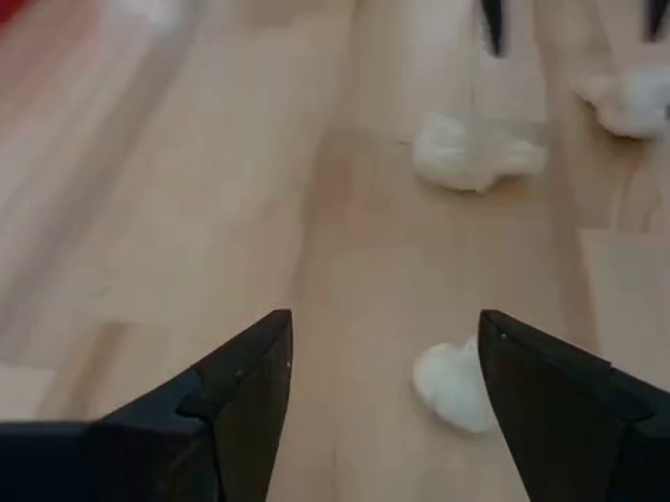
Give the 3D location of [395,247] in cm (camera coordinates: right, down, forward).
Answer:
(3.1, -0.2, 23.2)

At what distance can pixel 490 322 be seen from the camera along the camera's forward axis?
98mm

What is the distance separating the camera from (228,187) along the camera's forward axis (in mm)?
259

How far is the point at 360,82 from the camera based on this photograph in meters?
0.31

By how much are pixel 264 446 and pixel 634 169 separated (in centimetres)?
26.6

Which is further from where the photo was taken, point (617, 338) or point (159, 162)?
point (159, 162)

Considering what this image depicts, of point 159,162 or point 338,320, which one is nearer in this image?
point 338,320

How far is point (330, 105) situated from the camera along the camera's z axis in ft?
0.97

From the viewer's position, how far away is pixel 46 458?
3.6 centimetres

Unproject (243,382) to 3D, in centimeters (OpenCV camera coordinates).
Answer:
(-1.4, 2.1, 7.1)

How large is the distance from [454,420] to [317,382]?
2.33 inches

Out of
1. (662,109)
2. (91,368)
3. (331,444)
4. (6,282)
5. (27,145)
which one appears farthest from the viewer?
(27,145)

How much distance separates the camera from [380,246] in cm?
23.3

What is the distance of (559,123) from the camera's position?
27.8cm

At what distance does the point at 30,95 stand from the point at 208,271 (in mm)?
204

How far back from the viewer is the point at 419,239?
0.23m

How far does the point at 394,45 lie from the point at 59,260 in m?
0.26

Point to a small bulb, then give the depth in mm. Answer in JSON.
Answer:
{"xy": [454, 386], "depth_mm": 190}
